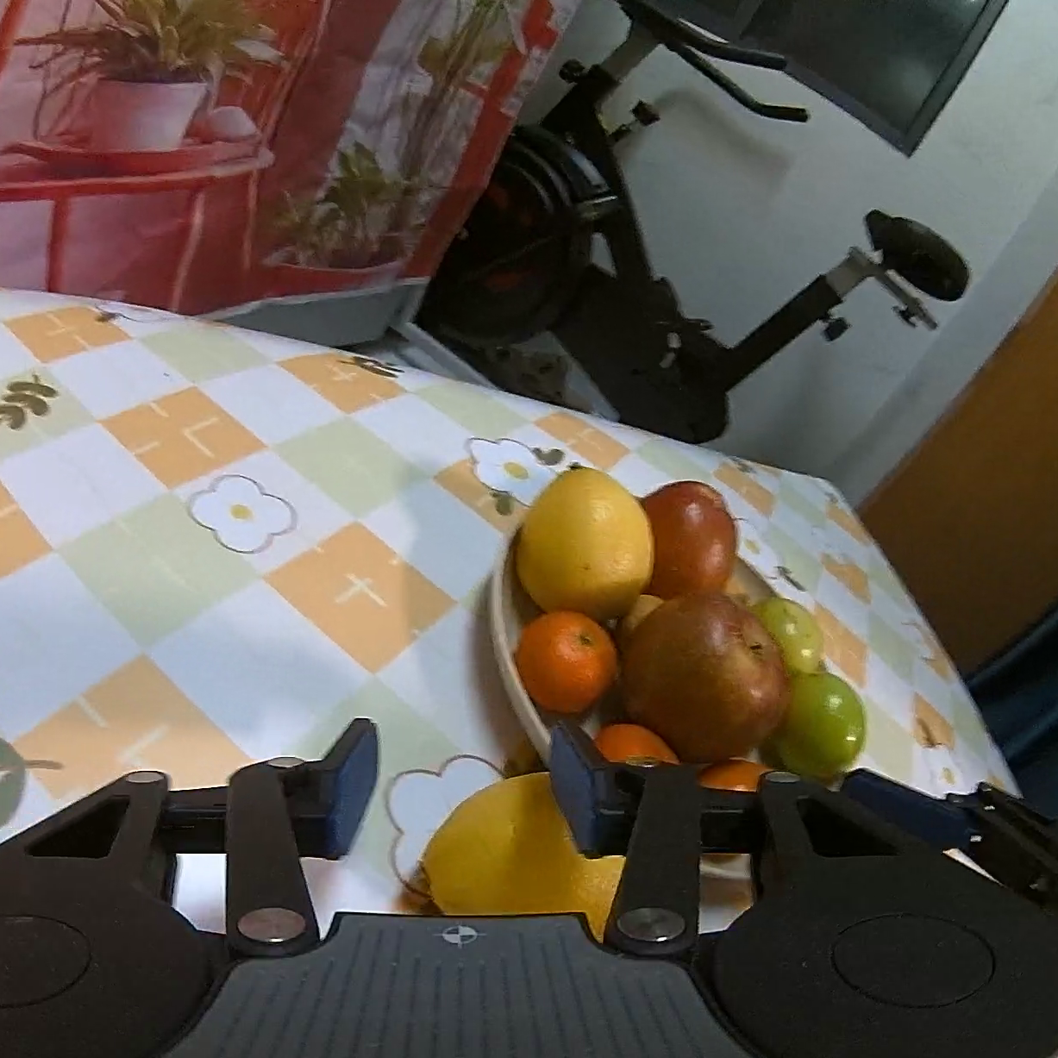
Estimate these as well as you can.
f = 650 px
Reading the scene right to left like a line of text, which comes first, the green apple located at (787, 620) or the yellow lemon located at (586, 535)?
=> the green apple
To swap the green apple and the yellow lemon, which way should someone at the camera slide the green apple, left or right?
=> left
